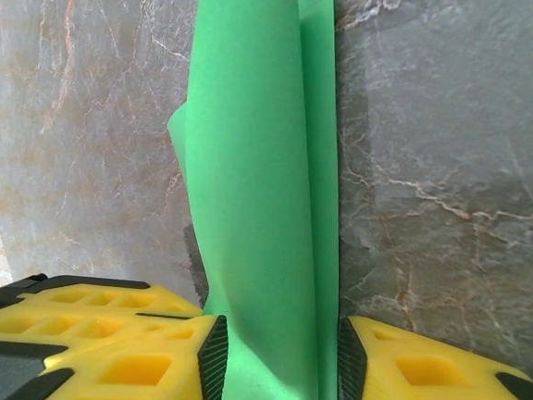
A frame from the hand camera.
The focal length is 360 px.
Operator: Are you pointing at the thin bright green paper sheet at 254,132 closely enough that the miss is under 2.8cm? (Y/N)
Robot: N
